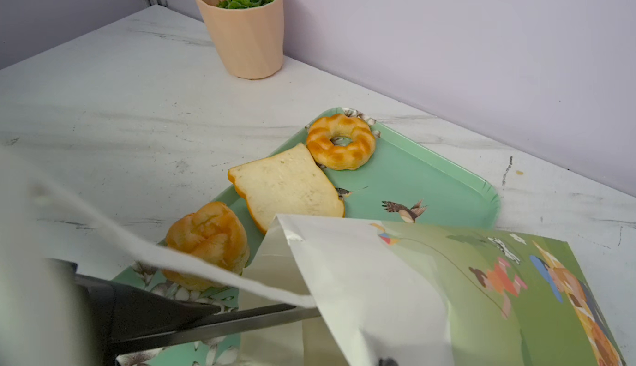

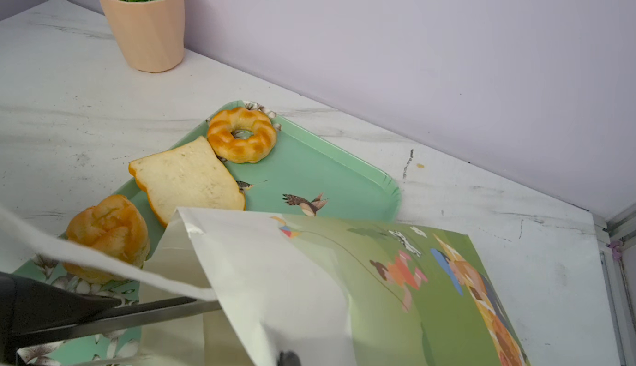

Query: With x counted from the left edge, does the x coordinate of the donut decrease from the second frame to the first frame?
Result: no
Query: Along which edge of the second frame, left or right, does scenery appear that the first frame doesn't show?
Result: right
